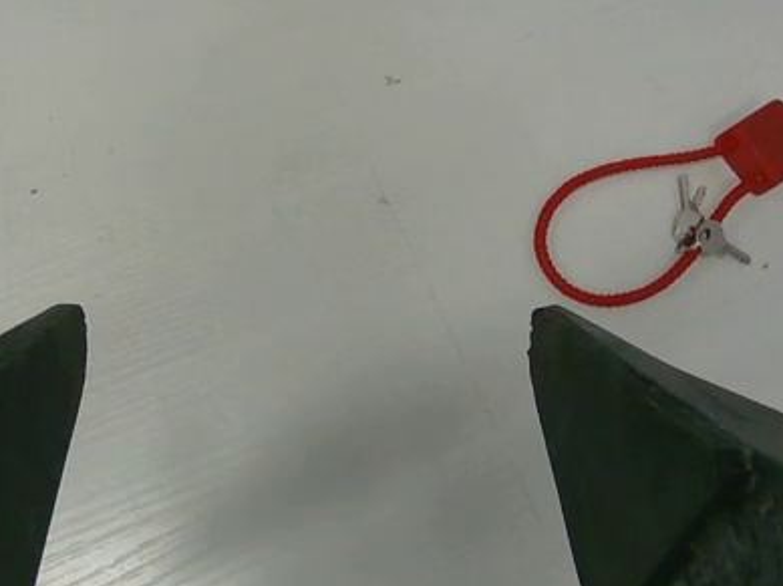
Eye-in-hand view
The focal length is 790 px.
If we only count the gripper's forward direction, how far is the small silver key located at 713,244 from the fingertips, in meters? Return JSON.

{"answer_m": 0.139}

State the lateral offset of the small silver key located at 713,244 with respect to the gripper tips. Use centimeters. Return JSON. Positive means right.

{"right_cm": 18.0}

